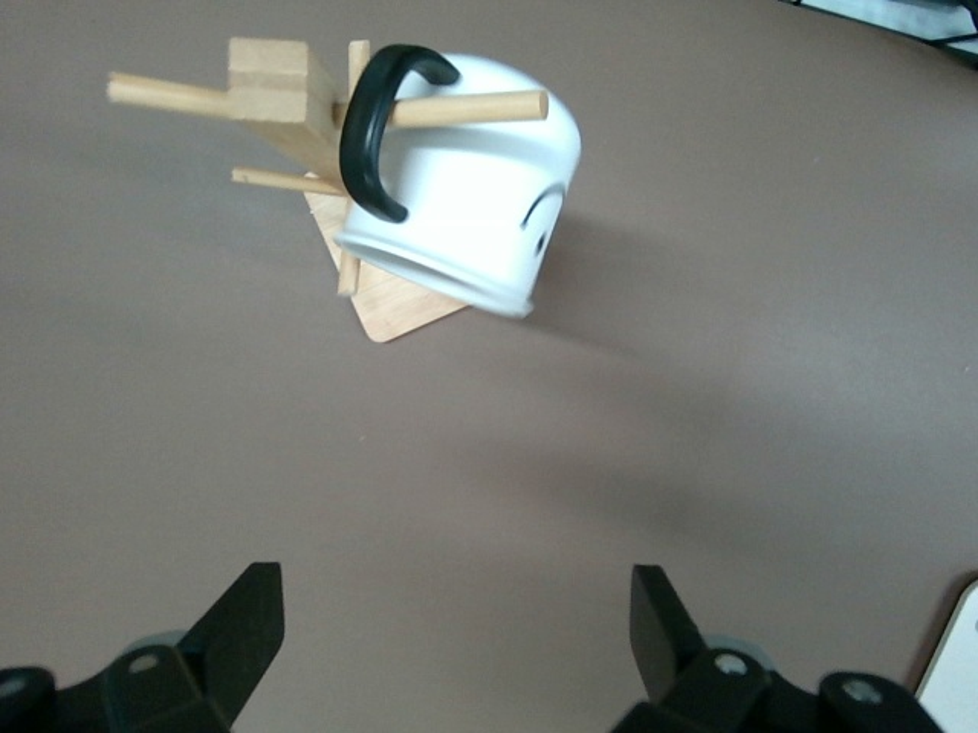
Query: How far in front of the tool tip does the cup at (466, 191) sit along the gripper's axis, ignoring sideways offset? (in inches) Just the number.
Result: 3.1
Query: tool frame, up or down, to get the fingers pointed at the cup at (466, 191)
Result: up
